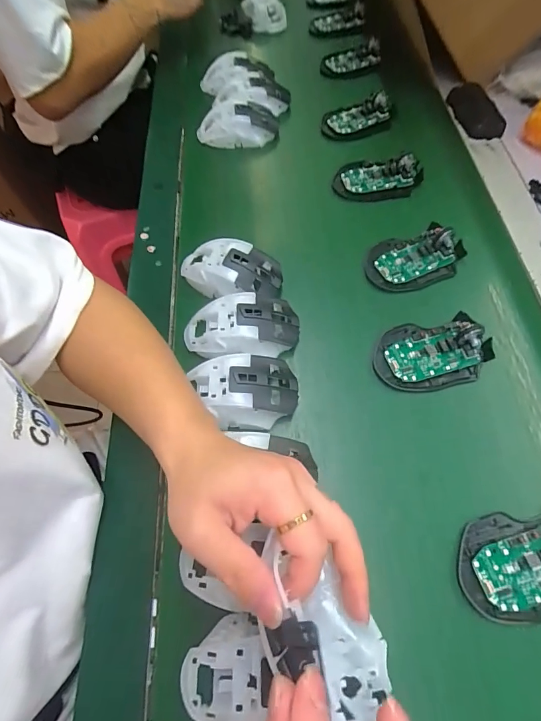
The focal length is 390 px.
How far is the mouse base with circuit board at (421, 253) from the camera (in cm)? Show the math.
Endpoints: (366, 278), (462, 243)
Physical size ≈ 11.6 cm
Size in pixels = √((462 - 366)² + (278 - 243)²) = 102 px
Distance from the camera = focal length · physical size / size in pixels = 390 · 11.6 / 102 = 44.4 cm
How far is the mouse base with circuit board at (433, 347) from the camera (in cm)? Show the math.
Endpoints: (372, 367), (492, 342)
Physical size ≈ 12.1 cm
Size in pixels = √((492 - 372)² + (367 - 342)²) = 123 px
Distance from the camera = focal length · physical size / size in pixels = 390 · 12.1 / 123 = 38.4 cm
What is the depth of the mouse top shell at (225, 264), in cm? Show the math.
Endpoints: (180, 269), (280, 267)
Physical size ≈ 11.0 cm
Size in pixels = √((280 - 180)² + (269 - 267)²) = 100 px
Distance from the camera = focal length · physical size / size in pixels = 390 · 11.0 / 100 = 42.9 cm
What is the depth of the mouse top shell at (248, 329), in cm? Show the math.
Endpoints: (184, 329), (299, 326)
Physical size ≈ 11.6 cm
Size in pixels = √((299 - 184)² + (329 - 326)²) = 115 px
Distance from the camera = focal length · physical size / size in pixels = 390 · 11.6 / 115 = 39.3 cm
